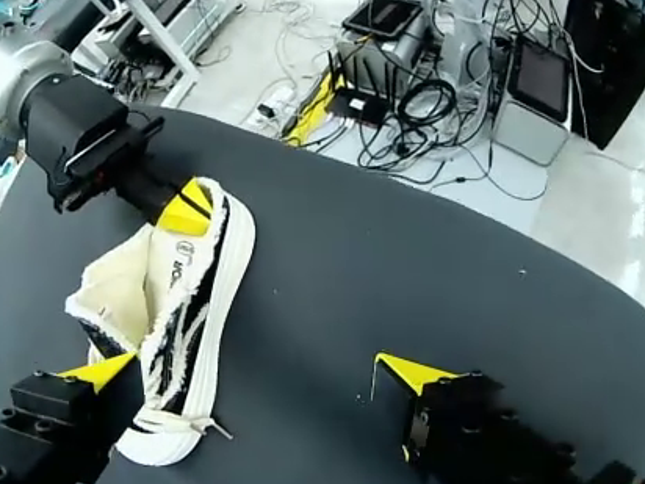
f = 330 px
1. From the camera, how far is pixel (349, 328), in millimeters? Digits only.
251
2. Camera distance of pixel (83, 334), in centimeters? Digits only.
30
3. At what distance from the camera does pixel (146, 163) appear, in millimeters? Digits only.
234
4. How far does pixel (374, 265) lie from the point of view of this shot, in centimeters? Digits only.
26
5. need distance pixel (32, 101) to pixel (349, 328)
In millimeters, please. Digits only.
312
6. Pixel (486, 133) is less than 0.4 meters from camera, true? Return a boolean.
False
